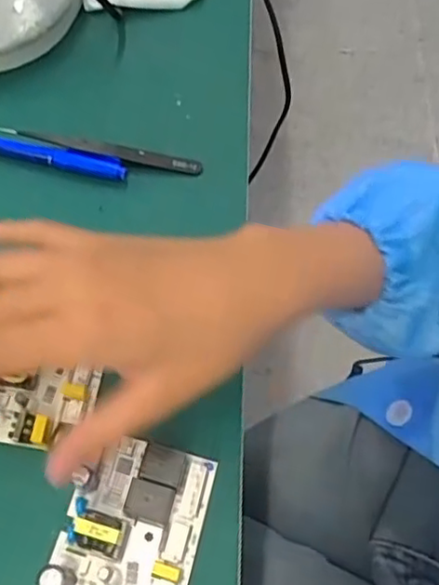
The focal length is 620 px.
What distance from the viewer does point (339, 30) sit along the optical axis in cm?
142.4

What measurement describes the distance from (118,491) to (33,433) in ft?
0.161

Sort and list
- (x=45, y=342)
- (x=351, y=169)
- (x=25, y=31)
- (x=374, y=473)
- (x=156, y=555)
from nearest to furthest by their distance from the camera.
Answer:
1. (x=45, y=342)
2. (x=156, y=555)
3. (x=25, y=31)
4. (x=374, y=473)
5. (x=351, y=169)

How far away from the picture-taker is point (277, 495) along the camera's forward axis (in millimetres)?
468

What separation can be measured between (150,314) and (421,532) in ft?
0.969

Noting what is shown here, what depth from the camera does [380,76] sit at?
4.591 ft

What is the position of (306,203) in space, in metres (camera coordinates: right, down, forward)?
(0.169, -0.175, 1.220)

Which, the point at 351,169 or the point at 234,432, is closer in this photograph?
the point at 234,432

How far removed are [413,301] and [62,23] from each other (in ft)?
1.005

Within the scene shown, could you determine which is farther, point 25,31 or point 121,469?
point 25,31

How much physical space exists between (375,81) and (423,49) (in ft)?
0.496

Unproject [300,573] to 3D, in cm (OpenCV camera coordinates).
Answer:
(5.2, 18.1, 42.3)

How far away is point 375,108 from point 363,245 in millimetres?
1166

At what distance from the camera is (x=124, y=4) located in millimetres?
444

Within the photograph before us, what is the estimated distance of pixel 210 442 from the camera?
1.017 feet

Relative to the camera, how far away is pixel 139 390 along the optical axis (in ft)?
0.822

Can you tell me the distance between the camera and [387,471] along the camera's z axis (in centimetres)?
45.4

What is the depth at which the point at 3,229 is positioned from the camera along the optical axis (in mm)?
294

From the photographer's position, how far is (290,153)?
1.261 meters

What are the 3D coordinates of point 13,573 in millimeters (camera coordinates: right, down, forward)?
(-95, 128, 290)

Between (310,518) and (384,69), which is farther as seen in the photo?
(384,69)

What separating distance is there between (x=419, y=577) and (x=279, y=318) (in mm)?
252

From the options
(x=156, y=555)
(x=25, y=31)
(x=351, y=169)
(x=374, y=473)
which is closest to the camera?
(x=156, y=555)
